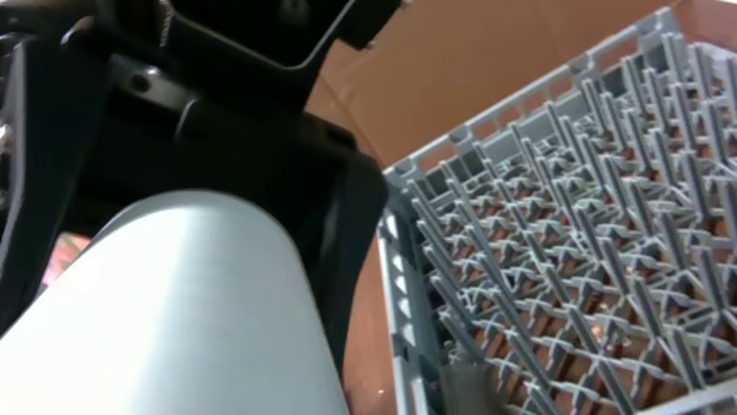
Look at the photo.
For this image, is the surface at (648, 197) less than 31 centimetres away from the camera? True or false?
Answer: false
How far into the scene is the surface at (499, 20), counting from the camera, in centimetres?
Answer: about 80.0 centimetres
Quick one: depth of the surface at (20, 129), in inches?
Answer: about 4.1 inches
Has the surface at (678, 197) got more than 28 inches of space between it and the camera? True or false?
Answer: false
